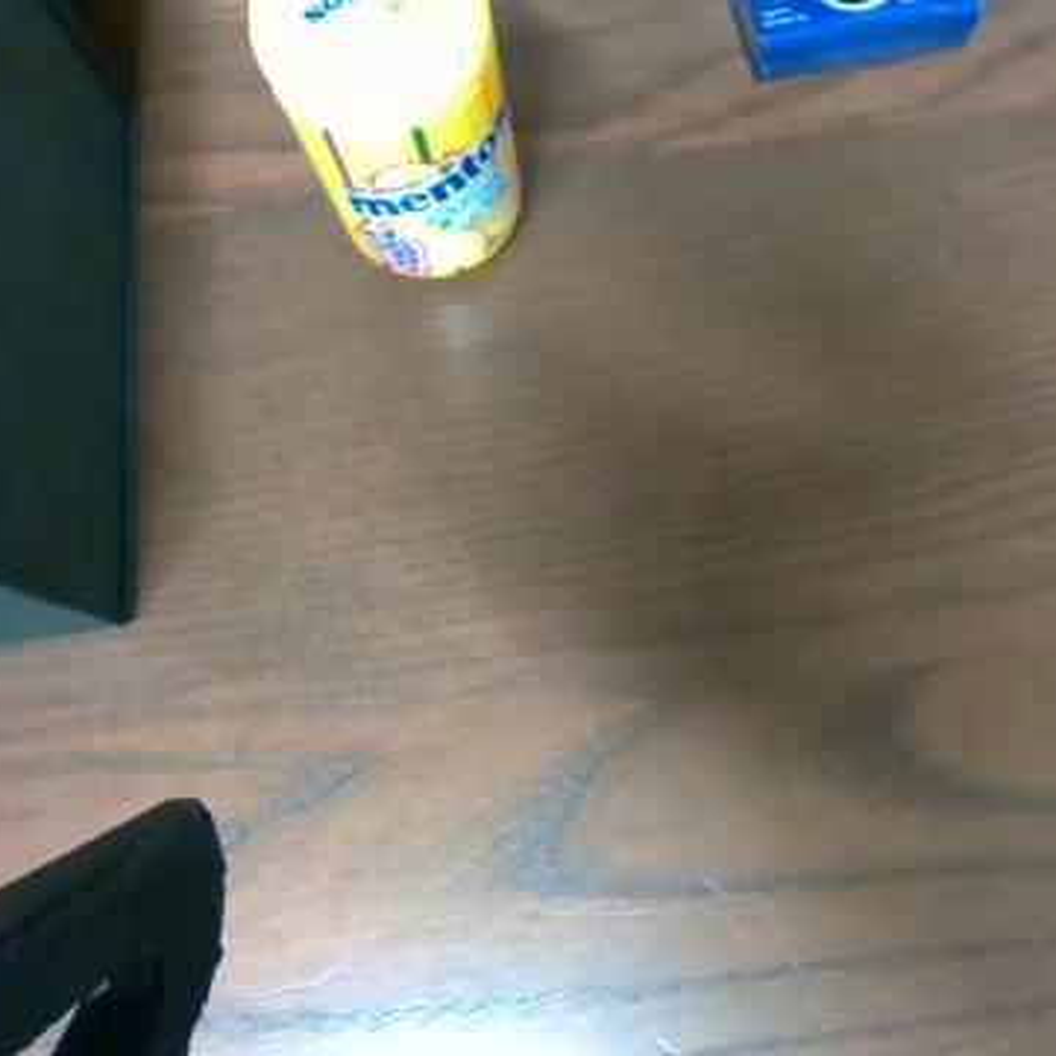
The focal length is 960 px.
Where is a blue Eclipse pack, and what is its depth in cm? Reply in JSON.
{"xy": [787, 48], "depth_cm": 30.8}
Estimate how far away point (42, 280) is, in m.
0.24
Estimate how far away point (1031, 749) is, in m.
0.26
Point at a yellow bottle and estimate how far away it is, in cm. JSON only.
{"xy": [382, 77], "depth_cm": 21.9}
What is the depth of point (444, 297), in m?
0.30
